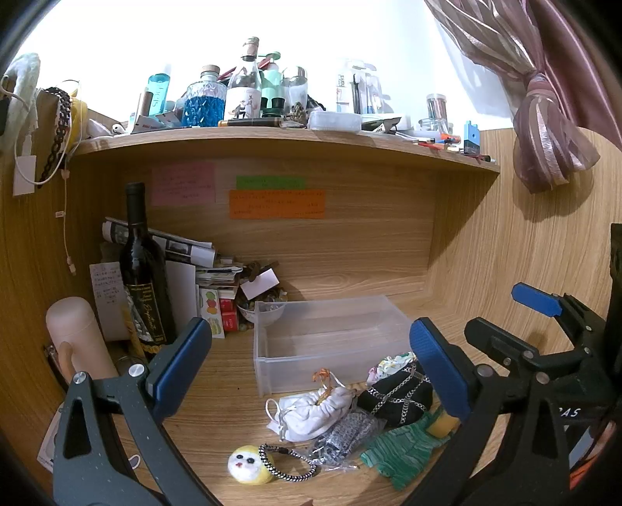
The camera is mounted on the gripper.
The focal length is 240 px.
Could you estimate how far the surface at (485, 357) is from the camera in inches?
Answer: 13.7 in.
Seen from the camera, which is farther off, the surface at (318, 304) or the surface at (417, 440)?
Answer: The surface at (318, 304).
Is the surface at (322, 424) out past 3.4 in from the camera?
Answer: Yes.
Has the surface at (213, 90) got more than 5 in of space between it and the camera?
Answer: Yes.
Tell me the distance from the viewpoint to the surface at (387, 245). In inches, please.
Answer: 23.3 in.
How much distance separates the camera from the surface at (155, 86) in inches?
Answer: 10.6 in.
